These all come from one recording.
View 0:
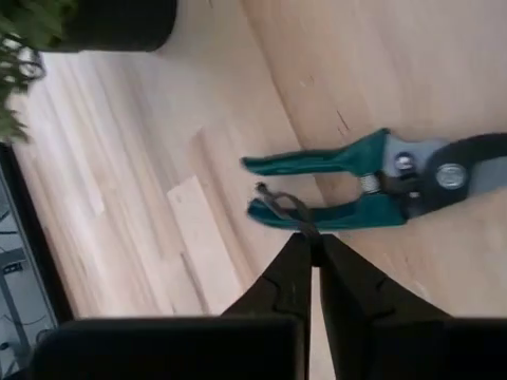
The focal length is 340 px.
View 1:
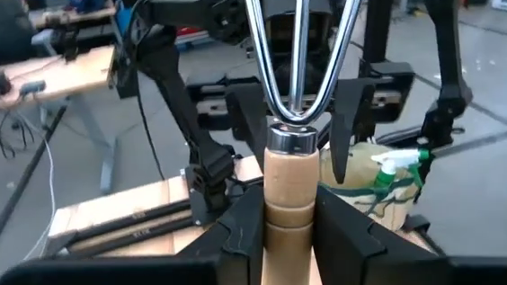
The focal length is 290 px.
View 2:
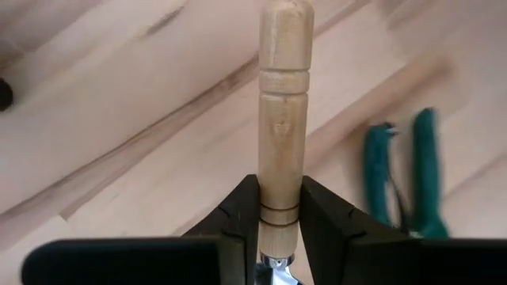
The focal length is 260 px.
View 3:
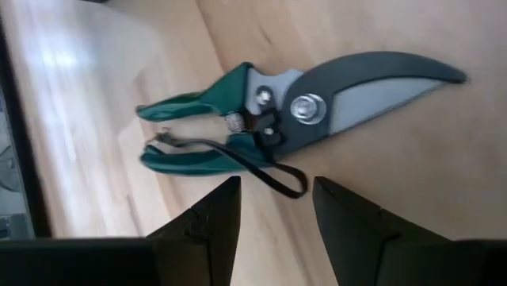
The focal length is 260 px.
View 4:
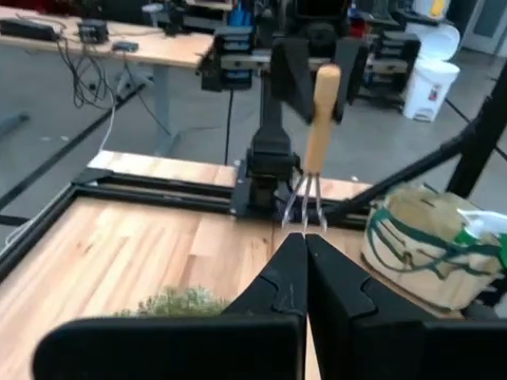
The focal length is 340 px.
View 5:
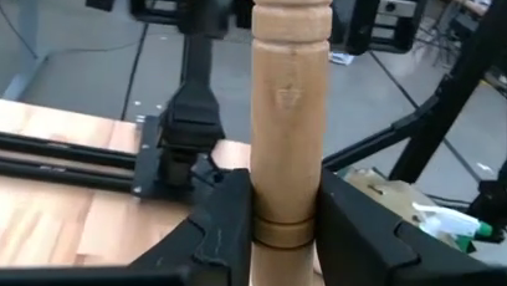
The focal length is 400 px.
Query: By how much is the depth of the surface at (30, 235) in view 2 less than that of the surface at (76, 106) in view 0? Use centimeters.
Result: 22.7 centimetres
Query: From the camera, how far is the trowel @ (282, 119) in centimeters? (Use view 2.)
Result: 8.3 centimetres
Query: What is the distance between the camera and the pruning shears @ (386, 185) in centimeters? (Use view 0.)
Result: 17.0 centimetres
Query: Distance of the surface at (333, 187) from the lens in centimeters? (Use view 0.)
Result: 19.7 centimetres
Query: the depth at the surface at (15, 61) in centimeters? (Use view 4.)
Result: 382.7 centimetres
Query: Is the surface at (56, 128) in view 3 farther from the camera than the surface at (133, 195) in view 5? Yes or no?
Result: no
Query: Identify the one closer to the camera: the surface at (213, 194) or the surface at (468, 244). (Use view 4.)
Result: the surface at (468, 244)
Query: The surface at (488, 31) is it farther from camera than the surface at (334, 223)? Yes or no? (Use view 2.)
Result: yes
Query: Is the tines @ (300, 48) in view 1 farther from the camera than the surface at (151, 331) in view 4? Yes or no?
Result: yes
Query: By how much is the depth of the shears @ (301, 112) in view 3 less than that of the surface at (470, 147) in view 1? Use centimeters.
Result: 189.9 centimetres
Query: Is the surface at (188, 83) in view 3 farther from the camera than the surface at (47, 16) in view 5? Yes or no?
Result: no
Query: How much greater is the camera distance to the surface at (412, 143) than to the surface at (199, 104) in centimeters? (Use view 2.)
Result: 2.5 centimetres
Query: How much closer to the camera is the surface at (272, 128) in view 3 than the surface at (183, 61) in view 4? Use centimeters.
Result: 174.0 centimetres
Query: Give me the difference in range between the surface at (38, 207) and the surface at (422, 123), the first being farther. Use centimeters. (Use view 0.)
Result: 28.6 centimetres
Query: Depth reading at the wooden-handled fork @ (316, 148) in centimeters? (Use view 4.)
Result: 28.4 centimetres
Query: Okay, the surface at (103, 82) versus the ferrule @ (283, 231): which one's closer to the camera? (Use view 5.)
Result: the ferrule @ (283, 231)
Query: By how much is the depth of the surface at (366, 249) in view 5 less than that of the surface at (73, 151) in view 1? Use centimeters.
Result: 247.8 centimetres
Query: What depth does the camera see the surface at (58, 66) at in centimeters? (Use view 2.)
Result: 11.9 centimetres
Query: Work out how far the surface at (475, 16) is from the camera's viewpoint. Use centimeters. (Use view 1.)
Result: 441.2 centimetres
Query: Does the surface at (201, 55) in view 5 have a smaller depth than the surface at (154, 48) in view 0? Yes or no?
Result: no
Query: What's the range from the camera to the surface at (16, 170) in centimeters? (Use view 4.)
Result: 223.8 centimetres
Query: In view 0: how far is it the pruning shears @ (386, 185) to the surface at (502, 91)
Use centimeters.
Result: 6.6 centimetres
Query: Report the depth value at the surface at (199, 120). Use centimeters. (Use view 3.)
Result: 15.2 centimetres
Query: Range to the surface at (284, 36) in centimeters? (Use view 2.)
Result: 7.6 centimetres
